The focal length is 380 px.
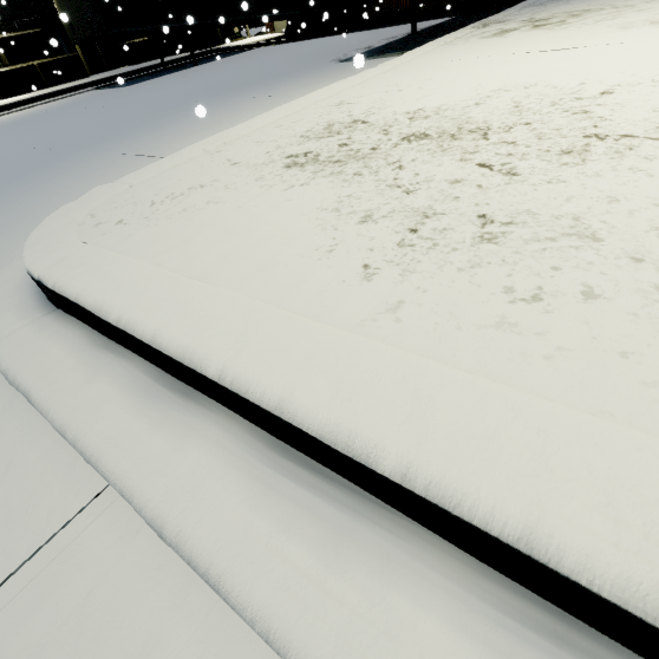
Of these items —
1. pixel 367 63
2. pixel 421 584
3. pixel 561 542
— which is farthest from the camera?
pixel 367 63

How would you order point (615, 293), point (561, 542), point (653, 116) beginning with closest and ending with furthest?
point (561, 542) < point (615, 293) < point (653, 116)

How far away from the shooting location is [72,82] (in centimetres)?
1759

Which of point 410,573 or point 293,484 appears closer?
point 410,573

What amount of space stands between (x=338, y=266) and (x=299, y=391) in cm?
71

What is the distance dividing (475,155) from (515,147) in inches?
9.3

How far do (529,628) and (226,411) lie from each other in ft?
3.33

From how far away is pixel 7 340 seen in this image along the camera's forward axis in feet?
6.31

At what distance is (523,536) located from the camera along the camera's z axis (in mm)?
716

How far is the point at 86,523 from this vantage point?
1167mm

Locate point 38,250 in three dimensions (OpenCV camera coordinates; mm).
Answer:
(-1727, -462, 2231)

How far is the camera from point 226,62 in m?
14.8

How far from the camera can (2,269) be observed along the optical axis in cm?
265

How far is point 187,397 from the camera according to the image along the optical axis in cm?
142

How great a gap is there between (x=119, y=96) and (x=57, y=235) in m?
12.2

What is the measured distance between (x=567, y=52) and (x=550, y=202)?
366 centimetres

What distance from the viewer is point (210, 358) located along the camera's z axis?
1214 mm

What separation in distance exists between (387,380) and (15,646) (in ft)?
3.89

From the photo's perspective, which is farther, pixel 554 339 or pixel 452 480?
pixel 554 339

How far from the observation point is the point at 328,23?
21.0 meters

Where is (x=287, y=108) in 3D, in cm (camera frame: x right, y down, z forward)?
(-46, -239, 417)

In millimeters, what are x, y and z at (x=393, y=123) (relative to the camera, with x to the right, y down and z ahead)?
(520, -1663, 3134)

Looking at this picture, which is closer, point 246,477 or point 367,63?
point 246,477
